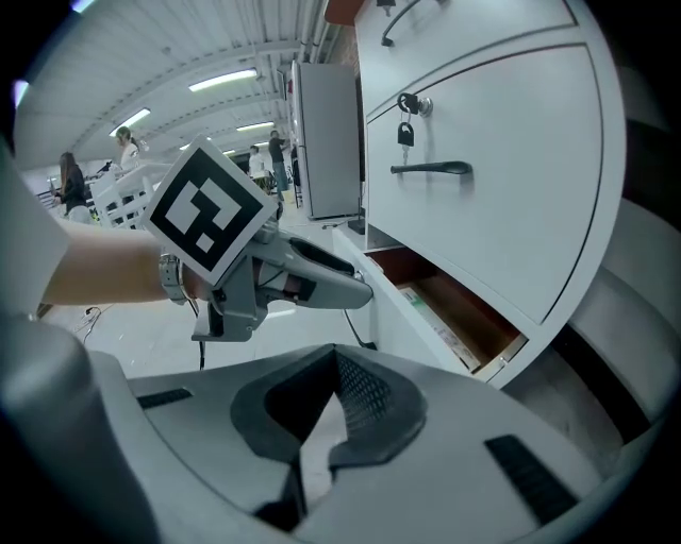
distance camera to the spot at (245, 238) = 8 centimetres.
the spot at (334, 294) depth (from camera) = 14 centimetres.
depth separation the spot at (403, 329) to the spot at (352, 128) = 107 centimetres.
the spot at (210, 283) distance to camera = 8 centimetres.
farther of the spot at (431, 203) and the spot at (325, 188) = The spot at (325, 188).
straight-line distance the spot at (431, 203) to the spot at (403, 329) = 13 centimetres.
